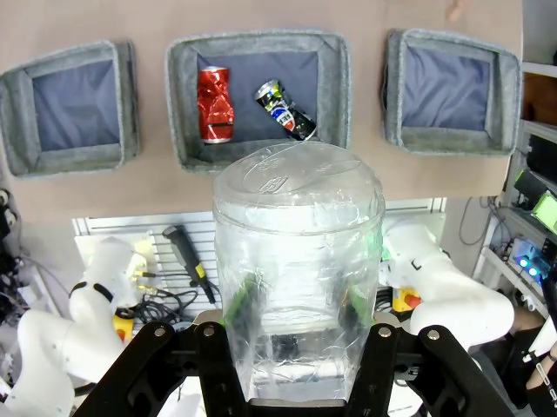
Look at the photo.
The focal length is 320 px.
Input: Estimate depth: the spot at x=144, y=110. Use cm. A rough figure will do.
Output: The camera is 52 centimetres from the spot at x=144, y=110.
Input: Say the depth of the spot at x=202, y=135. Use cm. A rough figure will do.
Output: 51 centimetres or so.
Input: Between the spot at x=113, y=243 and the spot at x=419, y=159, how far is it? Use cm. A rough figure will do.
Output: About 78 centimetres, straight-line.
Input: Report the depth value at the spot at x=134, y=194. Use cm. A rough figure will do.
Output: I'd estimate 59 centimetres.
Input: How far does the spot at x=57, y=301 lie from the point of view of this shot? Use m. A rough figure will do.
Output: I'd estimate 1.78 metres.
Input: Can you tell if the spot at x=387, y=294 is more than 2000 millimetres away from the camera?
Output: No
